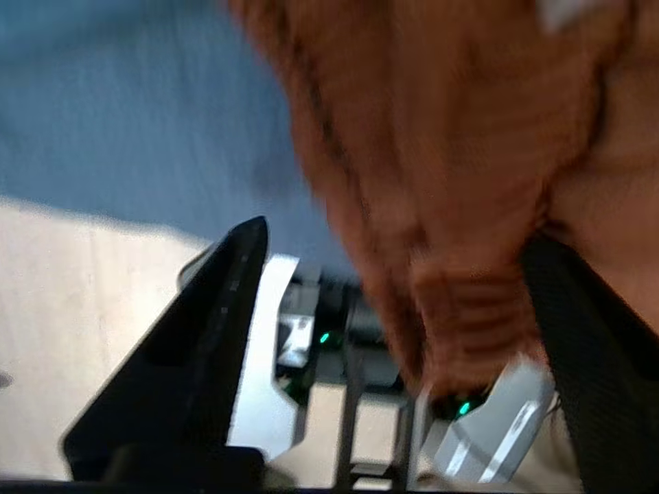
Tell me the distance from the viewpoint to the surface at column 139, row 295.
39.8 in
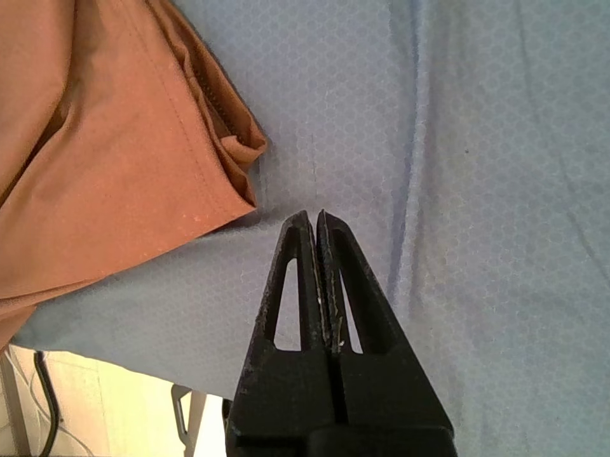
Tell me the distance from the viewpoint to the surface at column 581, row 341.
10.1 in
